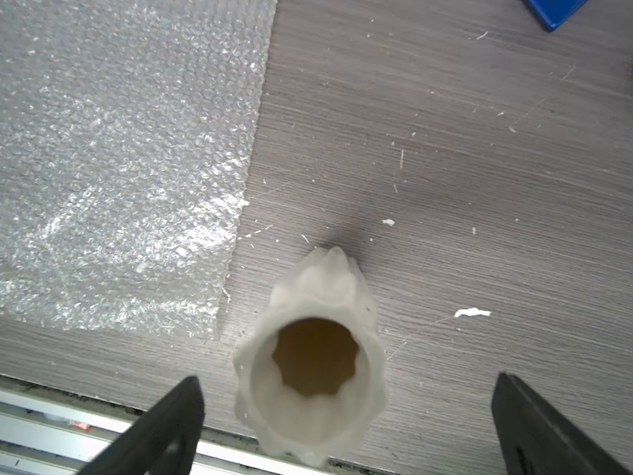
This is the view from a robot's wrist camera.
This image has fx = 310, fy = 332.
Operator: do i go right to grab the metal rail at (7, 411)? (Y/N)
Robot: N.
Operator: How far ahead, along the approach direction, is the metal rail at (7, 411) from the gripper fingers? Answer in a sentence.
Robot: Moving straight along its axis, the tool tip reaches the level of the metal rail at (7, 411) after 0.103m.
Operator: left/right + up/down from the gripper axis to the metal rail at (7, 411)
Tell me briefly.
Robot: Move the gripper 0.313m to the left and 0.179m down.
